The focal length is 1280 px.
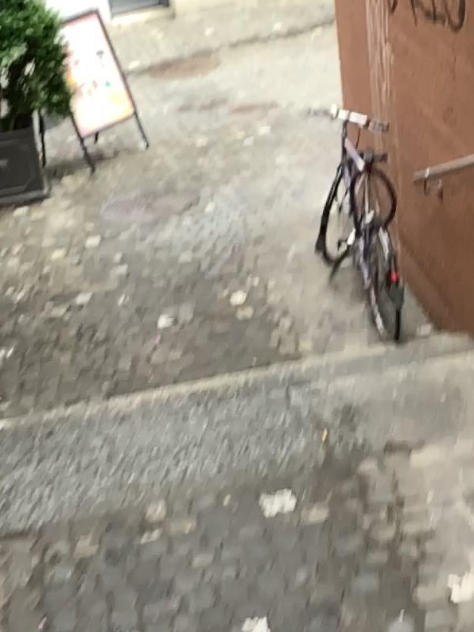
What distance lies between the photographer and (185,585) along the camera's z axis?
148 inches

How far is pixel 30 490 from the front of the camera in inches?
173

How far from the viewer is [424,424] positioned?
4406 millimetres

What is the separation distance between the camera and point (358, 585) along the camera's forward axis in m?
3.64

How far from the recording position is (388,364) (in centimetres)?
494

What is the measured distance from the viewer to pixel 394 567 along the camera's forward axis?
12.1 feet

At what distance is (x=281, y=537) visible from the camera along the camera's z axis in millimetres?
3917

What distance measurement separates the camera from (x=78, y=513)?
13.7 feet
